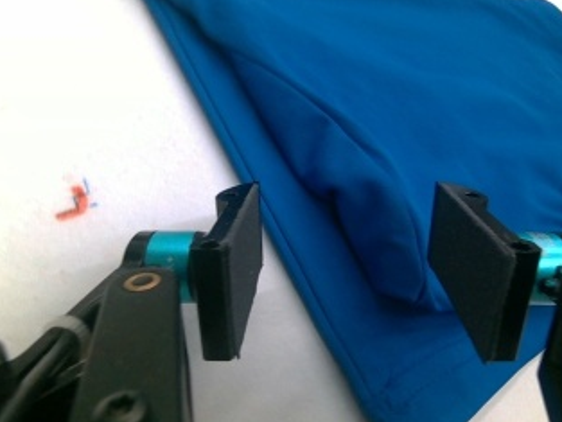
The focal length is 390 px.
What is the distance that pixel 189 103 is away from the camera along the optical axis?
146 millimetres

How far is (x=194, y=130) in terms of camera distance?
0.458ft

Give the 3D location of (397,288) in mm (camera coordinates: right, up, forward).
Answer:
(38, -25, 124)

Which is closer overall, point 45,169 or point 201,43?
point 45,169

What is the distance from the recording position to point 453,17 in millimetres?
261

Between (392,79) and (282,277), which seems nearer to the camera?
(282,277)

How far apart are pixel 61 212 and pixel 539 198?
20.2 centimetres

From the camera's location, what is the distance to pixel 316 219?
0.134 metres

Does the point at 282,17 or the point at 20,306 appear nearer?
the point at 20,306

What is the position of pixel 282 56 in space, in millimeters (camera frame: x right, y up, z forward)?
(1, 64, 162)

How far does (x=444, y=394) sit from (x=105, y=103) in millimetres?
142

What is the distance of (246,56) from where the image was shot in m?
0.151

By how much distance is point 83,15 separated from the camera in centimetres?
15.3

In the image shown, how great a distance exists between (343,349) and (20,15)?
157 mm

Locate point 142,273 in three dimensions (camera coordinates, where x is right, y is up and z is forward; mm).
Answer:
(-24, -11, 70)

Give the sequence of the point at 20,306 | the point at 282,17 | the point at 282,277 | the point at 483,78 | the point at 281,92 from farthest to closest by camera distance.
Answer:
1. the point at 483,78
2. the point at 282,17
3. the point at 281,92
4. the point at 282,277
5. the point at 20,306

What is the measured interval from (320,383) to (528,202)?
142mm

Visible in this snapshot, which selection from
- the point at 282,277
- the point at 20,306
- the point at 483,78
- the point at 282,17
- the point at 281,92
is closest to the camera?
the point at 20,306

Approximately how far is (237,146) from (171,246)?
0.217 feet

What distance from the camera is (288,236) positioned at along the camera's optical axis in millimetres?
127

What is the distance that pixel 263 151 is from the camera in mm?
142

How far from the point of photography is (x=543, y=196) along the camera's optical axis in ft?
0.607

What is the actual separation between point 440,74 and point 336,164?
12.4 centimetres
